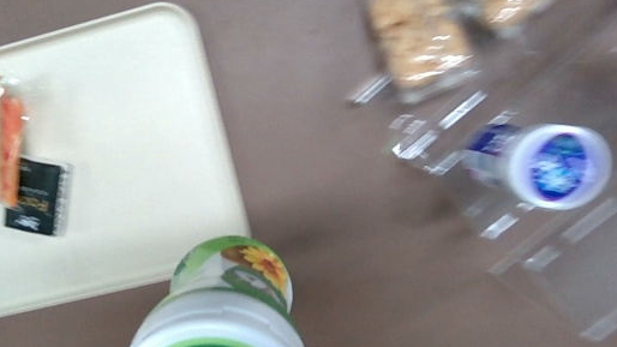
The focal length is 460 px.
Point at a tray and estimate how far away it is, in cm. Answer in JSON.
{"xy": [124, 109], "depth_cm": 46.4}
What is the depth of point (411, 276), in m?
0.486
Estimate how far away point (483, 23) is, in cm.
42.5
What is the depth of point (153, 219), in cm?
48.3
